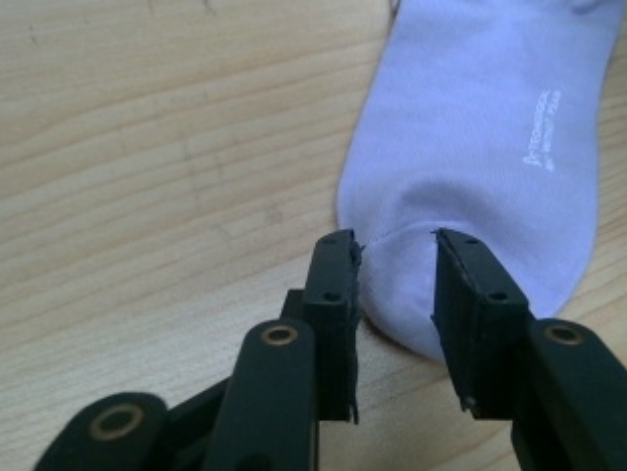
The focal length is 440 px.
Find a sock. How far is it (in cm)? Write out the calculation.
Pixel: (471, 162)
Edge pixels: (348, 156), (595, 188)
Size in the image = sqrt((595 - 348)^2 + (188 - 156)^2) = 249 px
Real size: about 8.3 cm
Depth = focal length * real size / size in the image = 440 * 8.3 / 249 = 14.7 cm
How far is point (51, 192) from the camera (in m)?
0.134
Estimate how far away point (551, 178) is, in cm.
14.3
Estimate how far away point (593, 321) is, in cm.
12.9
